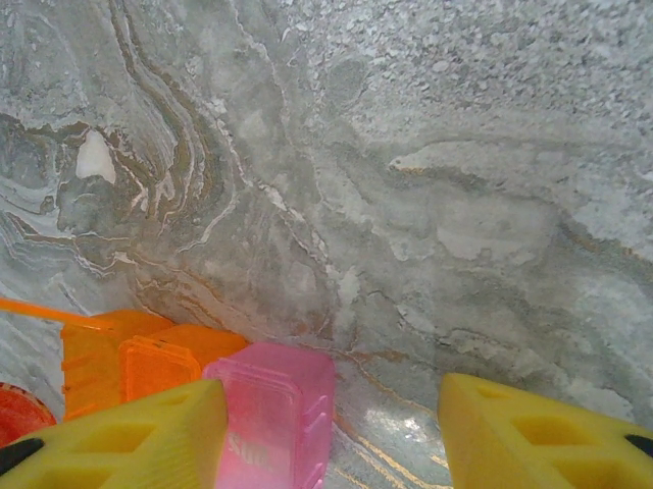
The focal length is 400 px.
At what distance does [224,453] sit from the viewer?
0.321 ft

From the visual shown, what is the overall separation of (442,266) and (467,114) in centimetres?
3.5

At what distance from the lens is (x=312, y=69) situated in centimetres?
10.3

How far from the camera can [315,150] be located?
0.105 m

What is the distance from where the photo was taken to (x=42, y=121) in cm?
15.3

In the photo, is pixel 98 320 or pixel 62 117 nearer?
pixel 98 320

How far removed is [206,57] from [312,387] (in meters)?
0.098

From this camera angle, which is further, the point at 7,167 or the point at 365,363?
the point at 7,167

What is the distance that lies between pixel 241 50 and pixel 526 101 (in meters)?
0.077

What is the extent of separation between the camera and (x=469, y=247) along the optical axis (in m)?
0.091

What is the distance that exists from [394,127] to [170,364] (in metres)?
0.083

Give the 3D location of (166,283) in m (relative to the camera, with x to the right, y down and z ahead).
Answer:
(-0.053, 0.013, 0.131)

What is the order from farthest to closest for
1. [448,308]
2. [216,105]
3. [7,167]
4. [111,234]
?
[7,167] → [111,234] → [216,105] → [448,308]

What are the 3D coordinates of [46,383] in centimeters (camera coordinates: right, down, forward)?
(-11.8, 5.8, 16.5)

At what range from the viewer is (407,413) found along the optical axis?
0.100 metres

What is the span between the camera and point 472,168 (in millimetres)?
89

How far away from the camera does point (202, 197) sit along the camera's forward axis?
0.401ft

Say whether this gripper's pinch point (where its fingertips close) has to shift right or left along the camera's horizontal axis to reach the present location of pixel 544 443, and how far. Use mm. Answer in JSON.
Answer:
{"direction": "right", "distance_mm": 38}

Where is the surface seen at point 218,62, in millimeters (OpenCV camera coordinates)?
(-32, -53, 116)

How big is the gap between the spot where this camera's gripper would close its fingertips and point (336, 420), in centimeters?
2.0

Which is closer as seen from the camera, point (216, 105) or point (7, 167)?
point (216, 105)

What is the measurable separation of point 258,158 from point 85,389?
0.091 meters

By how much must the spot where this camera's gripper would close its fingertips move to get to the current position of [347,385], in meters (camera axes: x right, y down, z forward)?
(0.004, 0.002, 0.013)

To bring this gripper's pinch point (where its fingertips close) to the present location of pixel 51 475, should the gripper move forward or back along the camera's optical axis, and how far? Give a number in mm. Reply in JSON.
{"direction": "back", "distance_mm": 35}

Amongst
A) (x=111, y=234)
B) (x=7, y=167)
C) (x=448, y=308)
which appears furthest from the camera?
(x=7, y=167)

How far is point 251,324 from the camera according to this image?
11.8 centimetres

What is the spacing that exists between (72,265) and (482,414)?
15.1 centimetres
